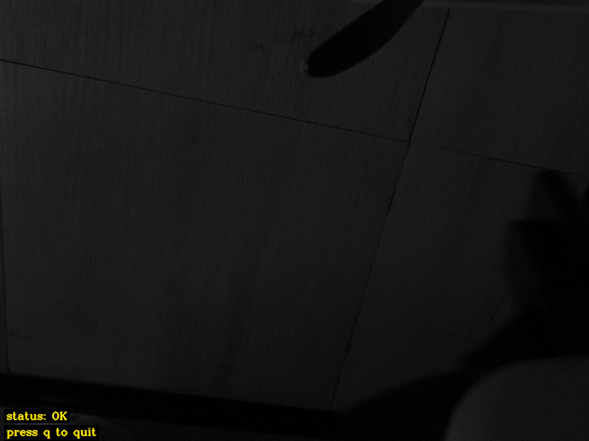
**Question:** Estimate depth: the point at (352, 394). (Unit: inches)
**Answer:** The camera is 24.4 inches from the point at (352, 394).

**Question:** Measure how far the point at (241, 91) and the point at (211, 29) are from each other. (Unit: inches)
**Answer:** About 1.9 inches.

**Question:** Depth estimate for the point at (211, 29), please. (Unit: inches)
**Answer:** It's roughly 17.4 inches from the lens.

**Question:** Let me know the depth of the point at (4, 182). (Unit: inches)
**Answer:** Maybe 20.2 inches.

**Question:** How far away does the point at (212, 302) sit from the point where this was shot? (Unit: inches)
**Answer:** Around 22.3 inches.

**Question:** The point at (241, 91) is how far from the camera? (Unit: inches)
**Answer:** Maybe 18.3 inches.

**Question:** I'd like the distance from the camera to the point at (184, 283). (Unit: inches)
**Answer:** Somewhere near 21.9 inches.

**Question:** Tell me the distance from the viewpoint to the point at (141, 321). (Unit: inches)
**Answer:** Roughly 22.9 inches.

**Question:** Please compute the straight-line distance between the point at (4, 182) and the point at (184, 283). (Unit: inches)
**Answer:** Around 6.3 inches.

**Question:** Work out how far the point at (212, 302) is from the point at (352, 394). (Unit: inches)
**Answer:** About 6.8 inches apart.

